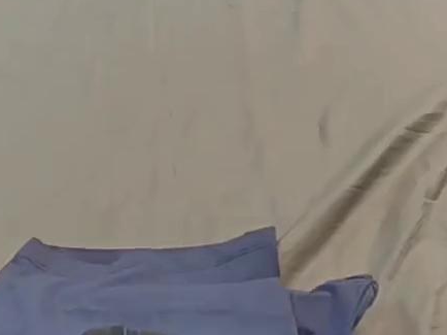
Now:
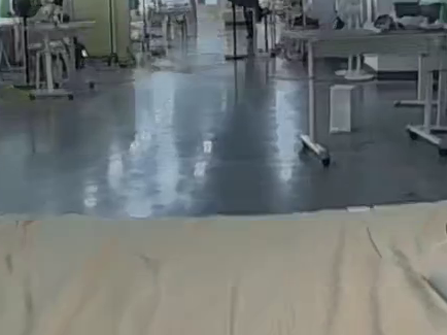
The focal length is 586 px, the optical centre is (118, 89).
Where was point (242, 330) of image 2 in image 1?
out of view
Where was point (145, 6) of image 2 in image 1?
out of view
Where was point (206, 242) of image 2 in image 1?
out of view
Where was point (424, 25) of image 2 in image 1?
out of view
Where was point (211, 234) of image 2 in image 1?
out of view
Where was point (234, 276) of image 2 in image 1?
out of view
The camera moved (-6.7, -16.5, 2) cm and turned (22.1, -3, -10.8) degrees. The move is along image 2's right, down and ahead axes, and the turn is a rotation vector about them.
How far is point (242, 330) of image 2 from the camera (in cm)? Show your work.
In image 1: out of view, so can't triangulate
Depth ≈ 76.0 cm
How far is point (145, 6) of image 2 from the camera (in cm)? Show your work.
In image 1: out of view, so can't triangulate
Depth ≈ 717.0 cm
